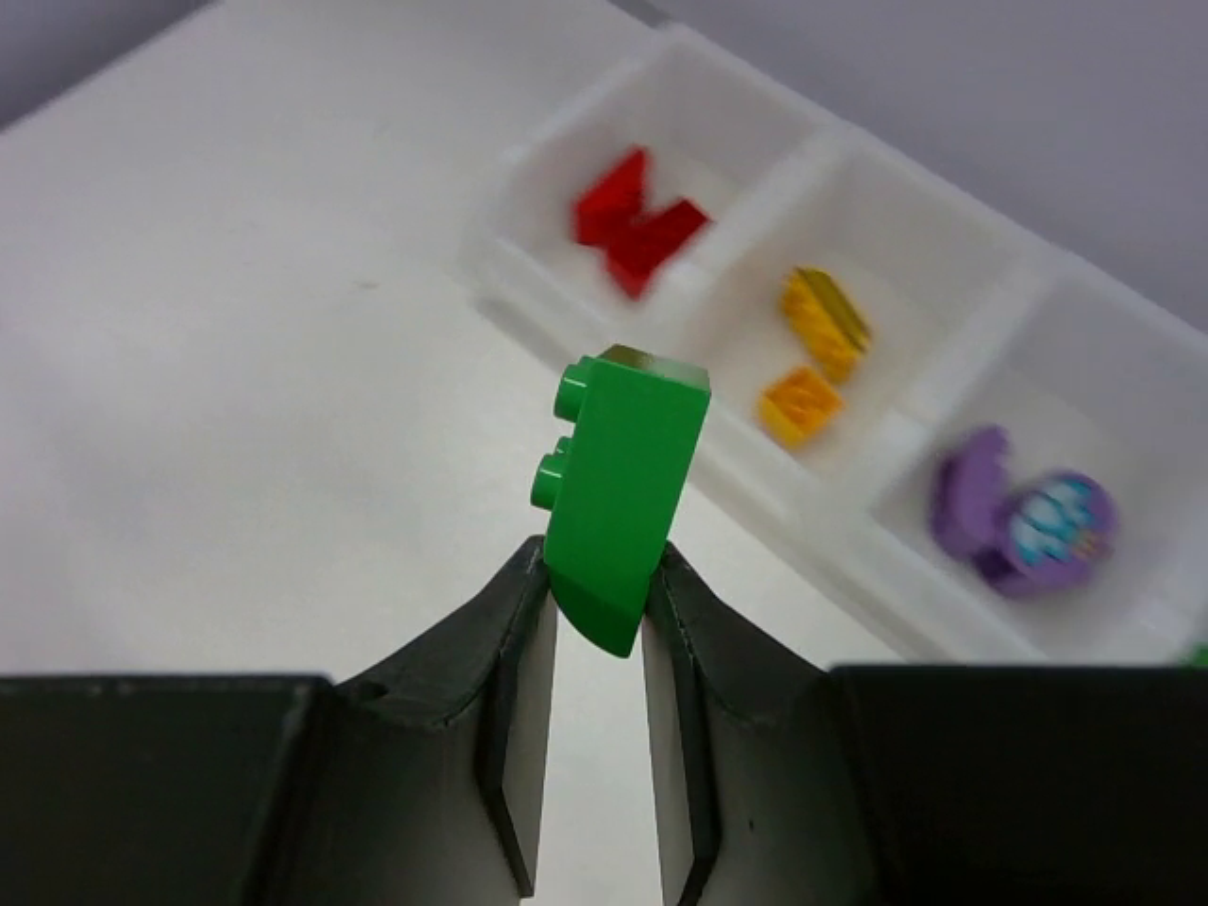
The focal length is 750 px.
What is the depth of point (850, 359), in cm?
38.3
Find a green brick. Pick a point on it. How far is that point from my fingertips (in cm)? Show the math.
Where the fingertips would meet: pixel (597, 554), depth ≈ 14.9 cm
Green brick: pixel (610, 482), depth ≈ 12.1 cm
Ahead = object depth - fingertip depth = 12.1 - 14.9 = -2.8 cm
Right of the fingertips ≈ 0.2 cm
Down from the fingertips ≈ -1.6 cm
Straight-line distance = √(ahead² + right² + down²) = √((-2.8)² + 0.2² + (-1.6)²) = 3.2 cm
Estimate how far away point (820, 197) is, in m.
0.387
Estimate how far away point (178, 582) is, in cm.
37.3
